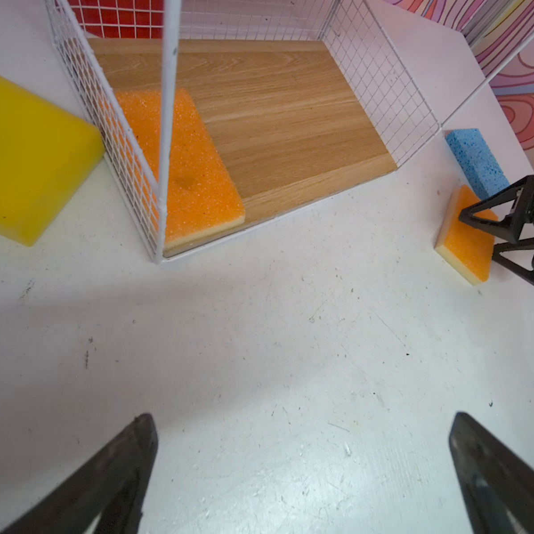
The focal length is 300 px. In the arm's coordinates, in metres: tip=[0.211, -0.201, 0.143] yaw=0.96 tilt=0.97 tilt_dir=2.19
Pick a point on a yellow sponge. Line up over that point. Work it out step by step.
Yellow sponge: at (1, 156)
Going straight down, the gripper lands at: (212, 421)
Error right in the image ≈ -0.147 m
Error up in the image ≈ 0.139 m
Image right, in the arm's axes = (cos(yaw), sin(yaw)) = (cos(0.96), sin(0.96)) = (0.574, 0.819)
Image up, in the arm's axes = (-sin(yaw), cos(yaw)) = (-0.819, 0.574)
Move = error right · image right + error up · image up = -0.147 · (0.574, 0.819) + 0.139 · (-0.819, 0.574) = (-0.198, -0.041) m
Goal = tip + move = (0.211, -0.201) + (-0.198, -0.041) = (0.013, -0.242) m
Length of the move = √((-0.198)² + (-0.041)²) = 0.202 m
Lined up already (within 0.02 m)? 0.202 ≥ 0.02, so no
